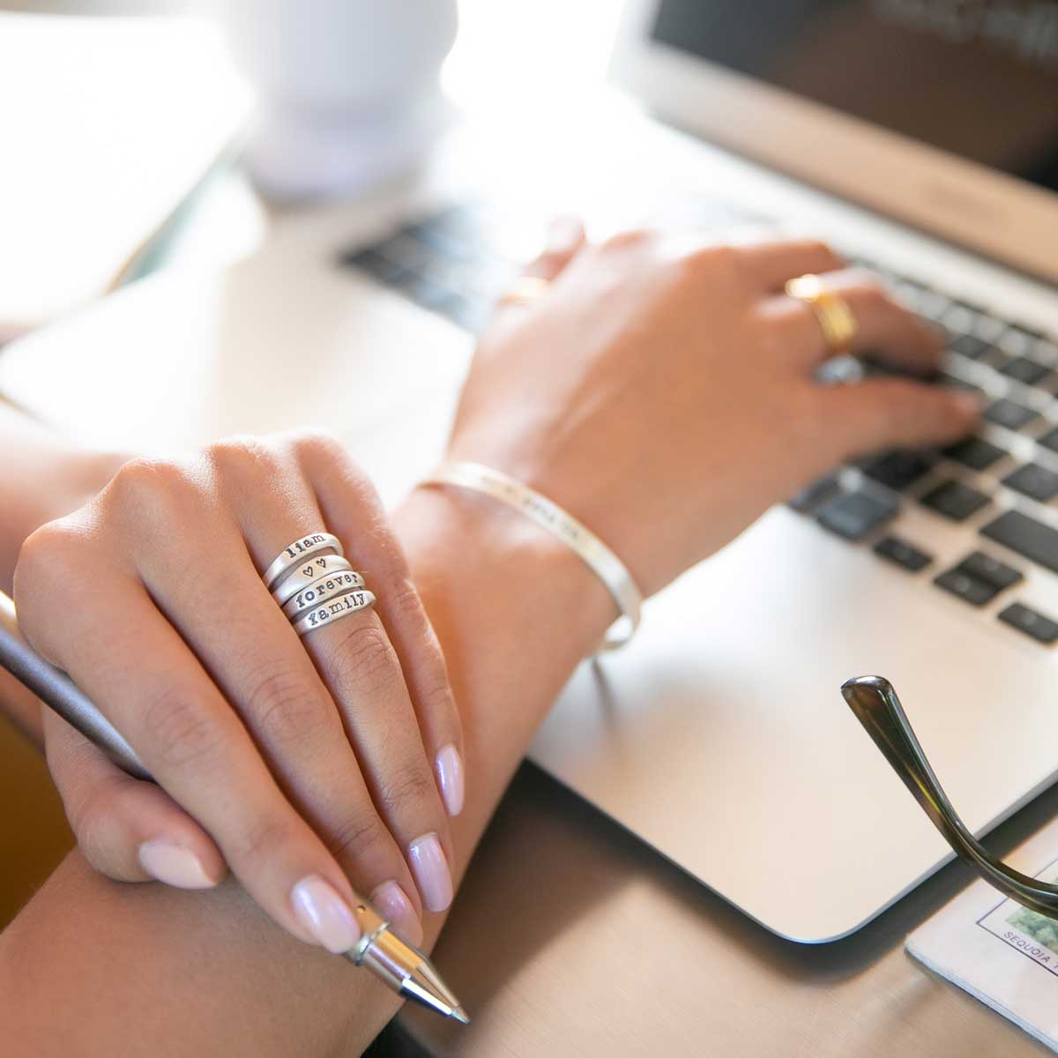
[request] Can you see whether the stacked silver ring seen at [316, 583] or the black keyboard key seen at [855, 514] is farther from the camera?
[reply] the black keyboard key
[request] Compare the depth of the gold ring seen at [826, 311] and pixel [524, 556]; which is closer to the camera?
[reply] pixel [524, 556]
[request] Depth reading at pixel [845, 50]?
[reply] 547 millimeters
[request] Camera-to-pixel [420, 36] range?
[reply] 570 millimeters
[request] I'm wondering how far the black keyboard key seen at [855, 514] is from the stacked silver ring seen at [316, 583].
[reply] 150 millimeters
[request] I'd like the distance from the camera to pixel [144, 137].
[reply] 593 millimeters
